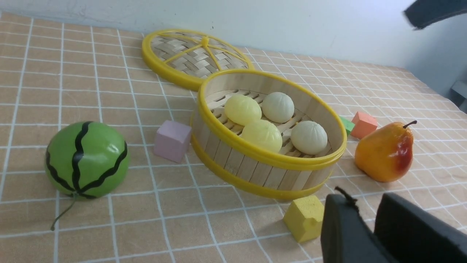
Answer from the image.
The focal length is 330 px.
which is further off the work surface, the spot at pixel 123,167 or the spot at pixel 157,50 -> the spot at pixel 123,167
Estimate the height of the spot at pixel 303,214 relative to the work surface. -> approx. 31 mm
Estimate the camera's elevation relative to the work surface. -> approx. 284 mm
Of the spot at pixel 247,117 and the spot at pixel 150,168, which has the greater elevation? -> the spot at pixel 247,117
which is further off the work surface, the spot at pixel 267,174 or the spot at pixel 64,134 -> the spot at pixel 64,134
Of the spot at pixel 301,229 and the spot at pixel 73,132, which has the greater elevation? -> the spot at pixel 73,132
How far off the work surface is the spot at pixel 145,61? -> approx. 0 mm
